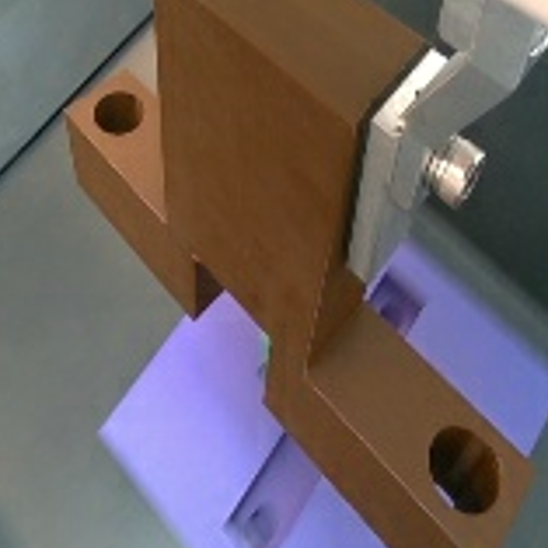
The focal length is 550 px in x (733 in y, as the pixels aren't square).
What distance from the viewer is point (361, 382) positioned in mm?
159

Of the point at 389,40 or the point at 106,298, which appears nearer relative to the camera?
the point at 389,40

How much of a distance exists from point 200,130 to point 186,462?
263mm

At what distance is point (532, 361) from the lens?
1.281ft

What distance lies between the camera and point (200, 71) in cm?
12.9

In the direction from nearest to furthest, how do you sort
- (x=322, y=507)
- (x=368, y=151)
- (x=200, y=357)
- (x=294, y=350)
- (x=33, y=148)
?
1. (x=368, y=151)
2. (x=294, y=350)
3. (x=322, y=507)
4. (x=200, y=357)
5. (x=33, y=148)

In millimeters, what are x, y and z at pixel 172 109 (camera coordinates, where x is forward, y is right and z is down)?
(145, -27, -33)

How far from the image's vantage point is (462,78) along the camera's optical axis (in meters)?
0.095

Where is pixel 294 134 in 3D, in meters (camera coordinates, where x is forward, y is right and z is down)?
(0.115, 0.004, -0.022)

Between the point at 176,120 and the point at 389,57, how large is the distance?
59mm

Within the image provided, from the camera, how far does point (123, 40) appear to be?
556mm

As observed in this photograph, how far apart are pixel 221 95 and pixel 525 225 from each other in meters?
0.374

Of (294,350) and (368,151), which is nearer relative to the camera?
(368,151)

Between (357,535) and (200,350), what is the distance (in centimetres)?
14.2

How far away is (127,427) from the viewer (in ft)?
1.232

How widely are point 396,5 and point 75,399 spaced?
349 millimetres

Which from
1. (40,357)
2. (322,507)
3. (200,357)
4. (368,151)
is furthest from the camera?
(40,357)

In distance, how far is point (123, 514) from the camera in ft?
1.343

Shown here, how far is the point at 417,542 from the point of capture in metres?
0.150

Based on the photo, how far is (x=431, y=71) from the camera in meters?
0.113

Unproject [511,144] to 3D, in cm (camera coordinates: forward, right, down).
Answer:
(41.5, 17.8, -7.3)

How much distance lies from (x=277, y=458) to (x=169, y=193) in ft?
0.830

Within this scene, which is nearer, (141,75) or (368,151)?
(368,151)
